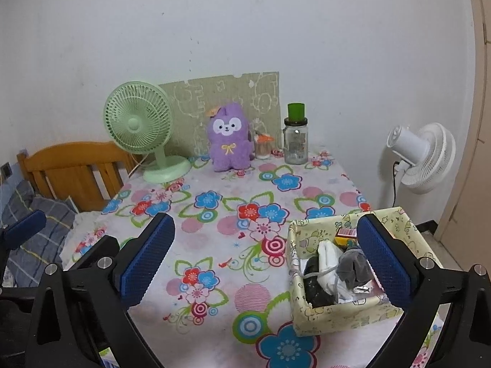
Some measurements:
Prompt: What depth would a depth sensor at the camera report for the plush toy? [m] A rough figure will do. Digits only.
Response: 0.69

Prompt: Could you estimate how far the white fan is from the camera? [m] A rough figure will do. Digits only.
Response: 0.66

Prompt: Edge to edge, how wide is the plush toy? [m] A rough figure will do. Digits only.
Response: 0.13

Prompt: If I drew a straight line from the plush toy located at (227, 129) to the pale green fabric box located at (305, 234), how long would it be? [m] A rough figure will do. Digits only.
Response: 0.46

